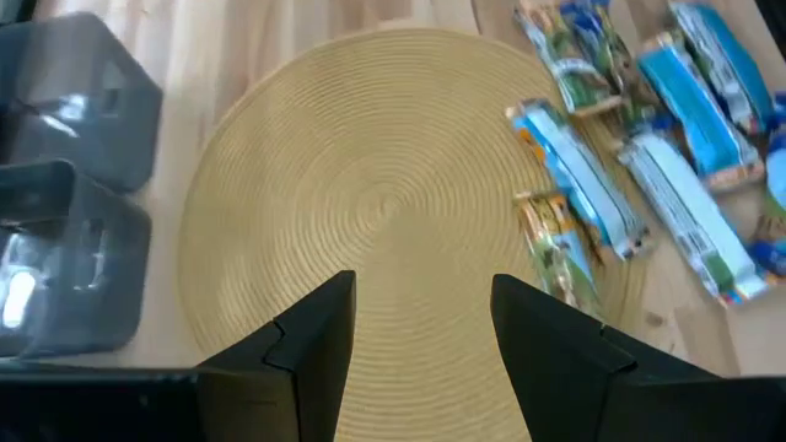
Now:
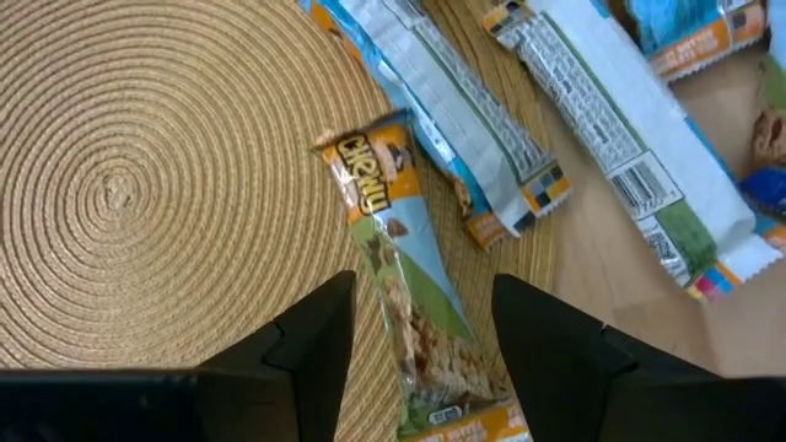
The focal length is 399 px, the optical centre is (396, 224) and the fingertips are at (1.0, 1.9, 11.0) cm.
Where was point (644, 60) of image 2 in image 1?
[698, 180]
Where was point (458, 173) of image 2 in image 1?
[597, 223]
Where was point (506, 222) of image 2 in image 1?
[618, 252]
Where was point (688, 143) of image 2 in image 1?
[721, 225]
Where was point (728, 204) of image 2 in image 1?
[741, 257]
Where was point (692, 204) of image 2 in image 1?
[721, 255]
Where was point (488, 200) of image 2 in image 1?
[610, 239]
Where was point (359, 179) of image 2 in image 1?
[543, 219]
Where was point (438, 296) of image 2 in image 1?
[586, 282]
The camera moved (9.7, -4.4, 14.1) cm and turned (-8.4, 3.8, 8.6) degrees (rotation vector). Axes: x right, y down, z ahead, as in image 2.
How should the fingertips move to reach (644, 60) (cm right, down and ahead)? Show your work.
Same point in image 1: (698, 180)
Lens distortion: small
With the camera's turn undone = (698, 180) rotated by (8.4, -3.8, -8.6) degrees = (654, 80)
Parallax in y = 80 − 60 = 20 px
Pixels from centre = 80 − 224 = -144 px
Depth = (focal length × move down − pixels from centre × move ahead) / parallax = (399 × (-4.4) − (-144) × 14.1) / 20 = (-1755.6 − (-2030.4)) / 20 = 274.8 / 20 = 13.7 cm
Right of the camera = (x − centre x) × depth / focal length = (644 − 396) × 13.7 / 399 = 8.5 cm
Down from the camera = (y − centre y) × depth / focal length = (60 − 224) × 13.7 / 399 = -5.6 cm
From the fingertips = (right, down, depth) − fingertips = (8.5, -5.6, 13.7) − (1.0, 1.9, 11.0) = (7.5, -7.5, 2.7) cm
Is that point where the fingertips would close? no
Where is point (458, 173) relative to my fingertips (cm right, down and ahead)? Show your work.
Same point in image 1: (597, 223)
Lens distortion: small
With the camera's turn undone = (597, 223) rotated by (8.4, -3.8, -8.6) degrees = (561, 137)
Parallax in x = 561 − 458 = 103 px
Pixels from centre = 561 − 396 = 165 px
Depth = (focal length × move right − pixels from centre × move ahead) / parallax = (399 × 9.7 − 165 × 14.1) / 103 = (3870.3 − 2326.5) / 103 = 1543.8 / 103 = 15.0 cm
Right of the camera = (x − centre x) × depth / focal length = (458 − 396) × 15.0 / 399 = 2.3 cm
Down from the camera = (y − centre y) × depth / focal length = (173 − 224) × 15.0 / 399 = -1.9 cm
From the fingertips = (right, down, depth) − fingertips = (2.3, -1.9, 15.0) − (1.0, 1.9, 11.0) = (1.3, -3.8, 4.0) cm
Is that point where the fingertips would close? no
